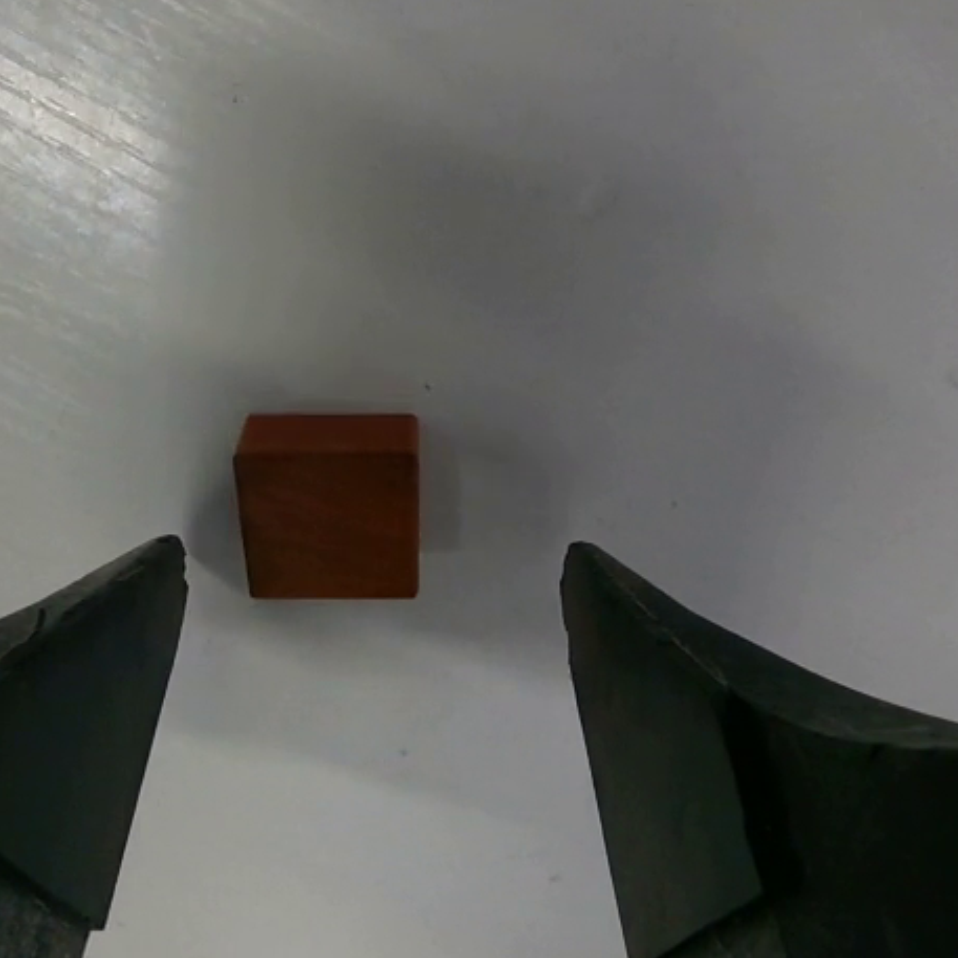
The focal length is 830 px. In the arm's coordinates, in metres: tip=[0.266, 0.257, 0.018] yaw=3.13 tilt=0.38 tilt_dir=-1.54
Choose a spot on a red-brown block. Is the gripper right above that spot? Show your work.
Red-brown block: at (330, 506)
Going straight down, the gripper lands at: (371, 561)
Offset right in the picture ≈ -0.006 m
Offset up in the picture ≈ 0.017 m
Picture right, in the arm's axes = (cos(yaw), sin(yaw)) = (cos(3.13), sin(3.13)) = (-1.000, 0.012)
Picture up, in the arm's axes = (-sin(yaw), cos(yaw)) = (-0.012, -1.000)
Move = offset right · picture right + offset up · picture up = -0.006 · (-1.000, 0.012) + 0.017 · (-0.012, -1.000) = (0.006, -0.017) m
Goal = tip + move = (0.266, 0.257) + (0.006, -0.017) = (0.272, 0.240) m
Length of the move = √(0.006² + (-0.017)²) = 0.018 m
Lined up (within 0.02 m)? 0.018 < 0.02, so yes
